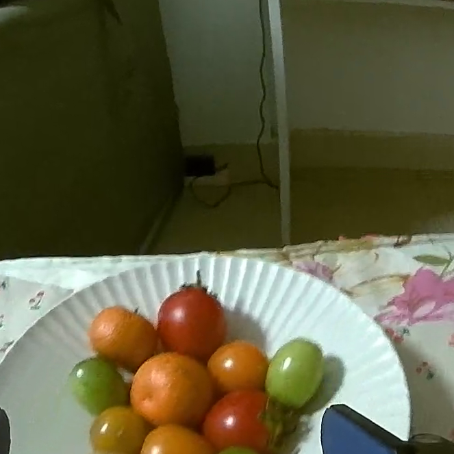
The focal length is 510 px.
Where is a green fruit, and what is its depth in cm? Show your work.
Pixel: (296, 369)
Edge pixels: (280, 402), (311, 342)
Apparent size = sqrt((311 - 280)**2 + (402 - 342)**2) = 68 px
Physical size ~ 3.2 cm
Distance from the camera = focal length * physical size / apparent size = 510 * 3.2 / 68 = 24.0 cm
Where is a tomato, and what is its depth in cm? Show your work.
Pixel: (190, 316)
Edge pixels: (167, 298), (215, 349)
Apparent size = sqrt((215 - 167)**2 + (349 - 298)**2) = 70 px
Physical size ~ 3.8 cm
Distance from the camera = focal length * physical size / apparent size = 510 * 3.8 / 70 = 27.7 cm
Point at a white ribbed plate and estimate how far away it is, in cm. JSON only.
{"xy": [273, 304], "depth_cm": 29.0}
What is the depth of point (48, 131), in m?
0.55
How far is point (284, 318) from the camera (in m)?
0.28
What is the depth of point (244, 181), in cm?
117.2
